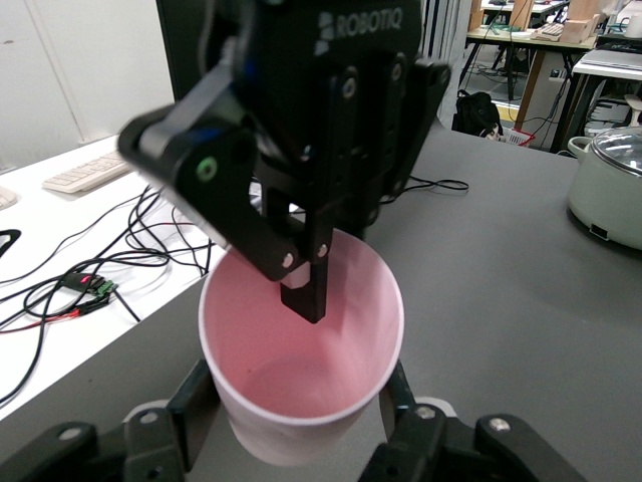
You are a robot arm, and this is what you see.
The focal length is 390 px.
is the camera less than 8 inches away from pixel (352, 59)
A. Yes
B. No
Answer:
A
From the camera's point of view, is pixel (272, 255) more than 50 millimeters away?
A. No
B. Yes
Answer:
B
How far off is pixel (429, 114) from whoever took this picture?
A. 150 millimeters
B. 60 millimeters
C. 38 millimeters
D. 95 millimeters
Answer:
A
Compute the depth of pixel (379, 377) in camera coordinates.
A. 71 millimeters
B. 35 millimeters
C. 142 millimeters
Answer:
C
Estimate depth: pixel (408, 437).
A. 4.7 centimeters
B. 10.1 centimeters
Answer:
B
